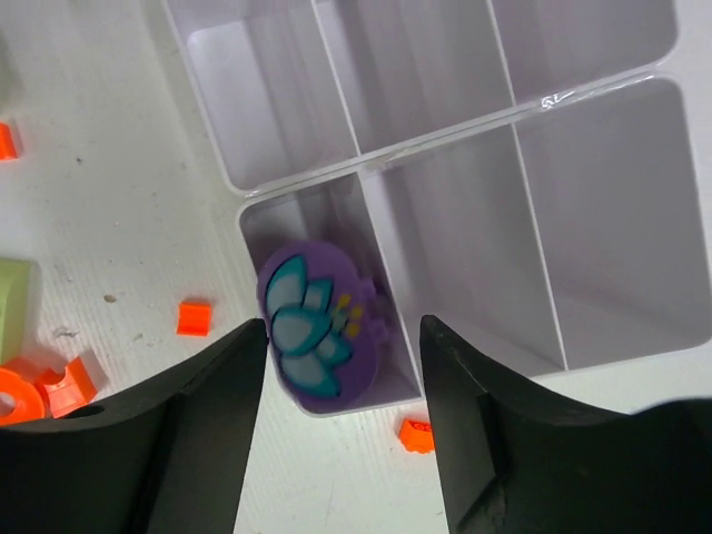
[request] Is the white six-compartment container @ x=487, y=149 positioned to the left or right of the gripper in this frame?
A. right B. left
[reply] A
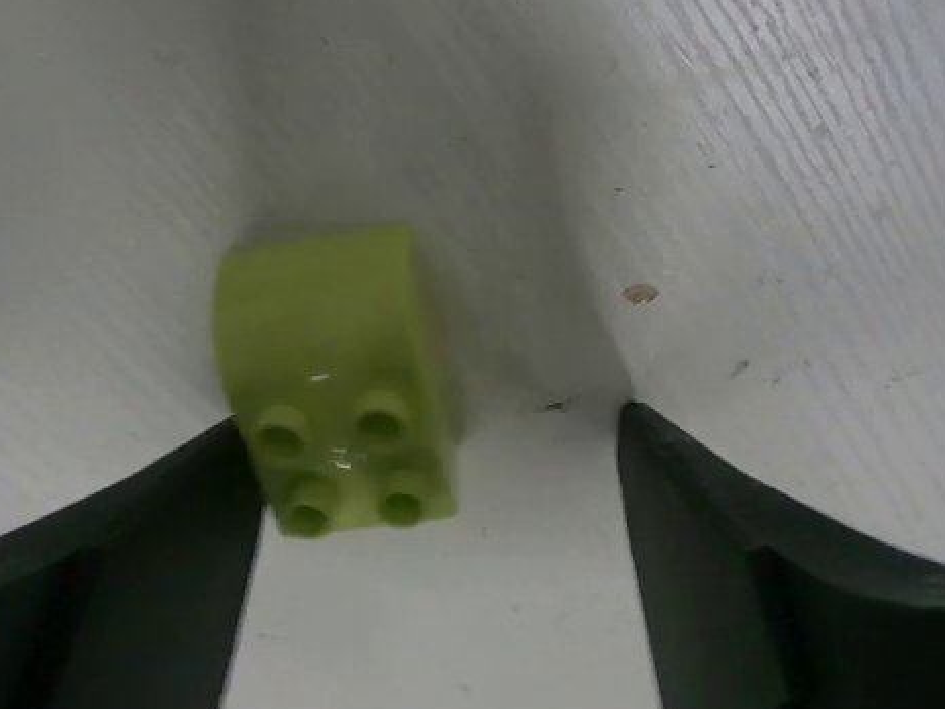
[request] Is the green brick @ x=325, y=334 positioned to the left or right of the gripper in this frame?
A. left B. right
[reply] A
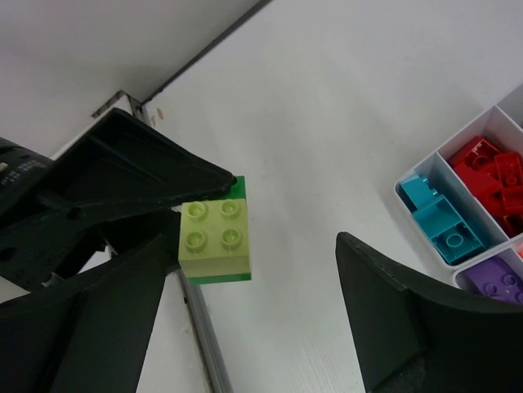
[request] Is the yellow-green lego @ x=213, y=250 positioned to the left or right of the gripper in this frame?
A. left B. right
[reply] A
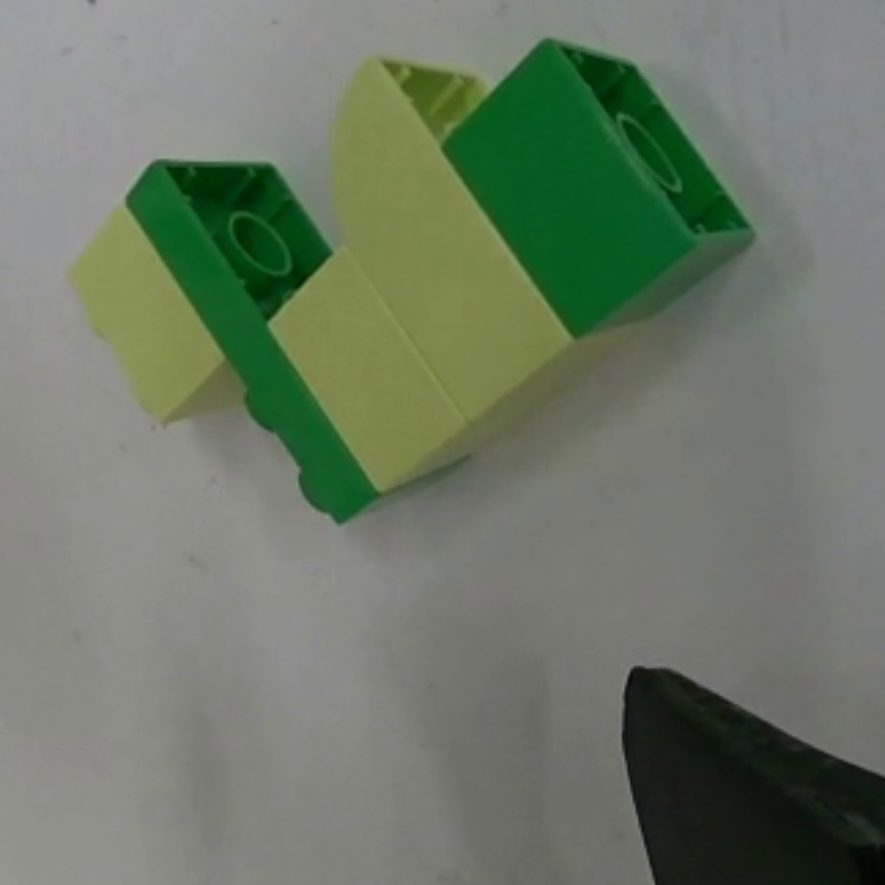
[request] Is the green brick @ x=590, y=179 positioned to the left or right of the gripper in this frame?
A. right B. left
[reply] A
